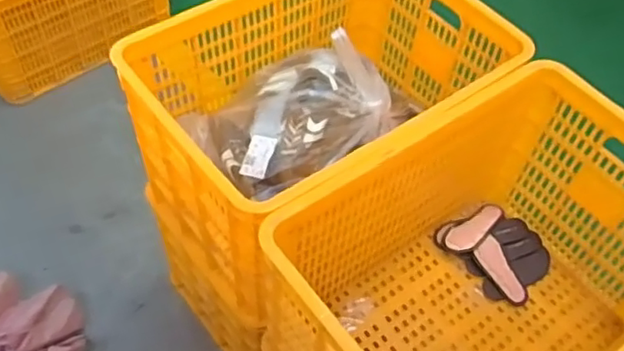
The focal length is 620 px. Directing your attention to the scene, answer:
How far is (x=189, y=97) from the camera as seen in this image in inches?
45.70

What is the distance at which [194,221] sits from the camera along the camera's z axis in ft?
3.652

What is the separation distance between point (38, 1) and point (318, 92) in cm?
101.9

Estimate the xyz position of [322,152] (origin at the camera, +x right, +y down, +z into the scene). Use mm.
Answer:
(19, -40, 1126)

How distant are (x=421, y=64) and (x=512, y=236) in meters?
0.401

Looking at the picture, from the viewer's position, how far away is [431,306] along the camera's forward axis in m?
1.163

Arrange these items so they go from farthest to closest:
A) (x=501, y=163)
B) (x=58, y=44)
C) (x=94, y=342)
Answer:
(x=58, y=44), (x=94, y=342), (x=501, y=163)

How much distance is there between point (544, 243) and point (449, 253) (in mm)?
197

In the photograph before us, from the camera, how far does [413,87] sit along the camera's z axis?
1365 mm

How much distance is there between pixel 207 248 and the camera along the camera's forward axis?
1115mm

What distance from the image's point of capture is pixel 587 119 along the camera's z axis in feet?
3.375

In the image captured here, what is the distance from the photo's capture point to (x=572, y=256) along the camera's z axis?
1213mm

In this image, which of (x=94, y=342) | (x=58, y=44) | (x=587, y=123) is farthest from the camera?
(x=58, y=44)

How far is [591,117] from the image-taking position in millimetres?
1020

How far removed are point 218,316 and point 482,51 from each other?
2.478 feet

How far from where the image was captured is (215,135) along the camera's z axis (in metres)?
1.159

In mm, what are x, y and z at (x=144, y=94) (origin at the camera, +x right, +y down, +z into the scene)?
(-253, -120, 941)

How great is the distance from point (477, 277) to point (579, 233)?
0.673ft

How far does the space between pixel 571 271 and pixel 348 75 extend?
1.929ft

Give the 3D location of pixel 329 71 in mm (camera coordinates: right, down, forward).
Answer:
(34, -203, 1231)

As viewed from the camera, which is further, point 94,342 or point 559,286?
point 94,342

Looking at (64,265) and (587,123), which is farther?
(64,265)

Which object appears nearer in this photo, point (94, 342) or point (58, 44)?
point (94, 342)
